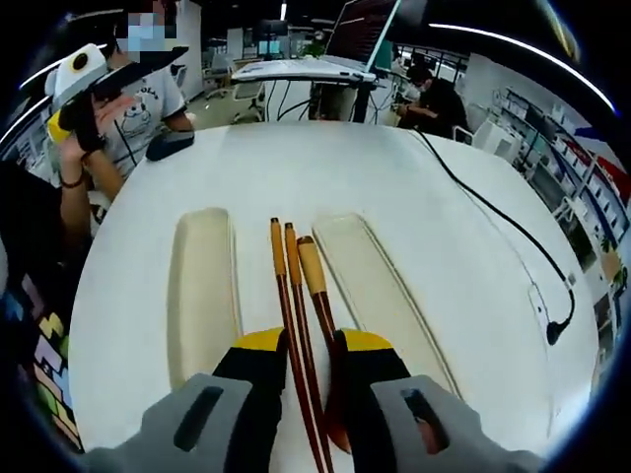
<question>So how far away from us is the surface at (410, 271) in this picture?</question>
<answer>0.175 metres.</answer>
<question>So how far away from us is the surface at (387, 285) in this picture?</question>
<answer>0.164 metres.</answer>
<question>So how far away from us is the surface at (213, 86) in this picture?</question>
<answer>3.172 metres.</answer>
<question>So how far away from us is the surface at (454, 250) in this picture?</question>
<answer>0.196 metres.</answer>
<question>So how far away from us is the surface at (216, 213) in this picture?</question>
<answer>0.200 metres.</answer>
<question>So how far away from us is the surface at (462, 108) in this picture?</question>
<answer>1.275 metres.</answer>
